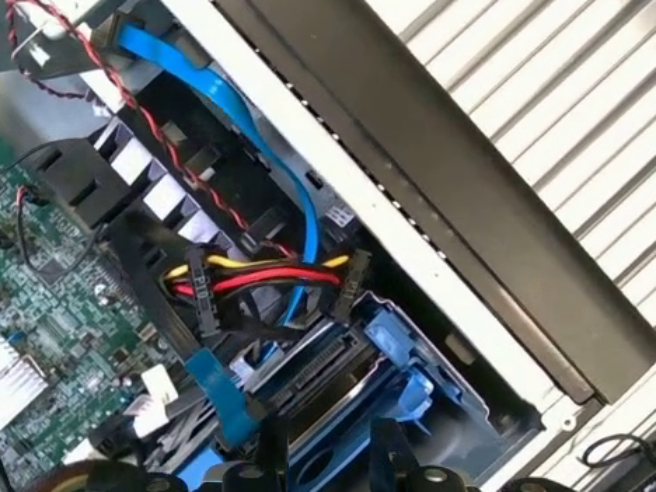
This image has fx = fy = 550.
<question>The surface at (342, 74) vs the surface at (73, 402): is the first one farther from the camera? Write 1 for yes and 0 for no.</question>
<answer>0</answer>
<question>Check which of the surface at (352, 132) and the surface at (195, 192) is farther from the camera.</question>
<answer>the surface at (195, 192)</answer>
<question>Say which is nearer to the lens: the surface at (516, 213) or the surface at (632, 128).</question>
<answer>the surface at (516, 213)</answer>
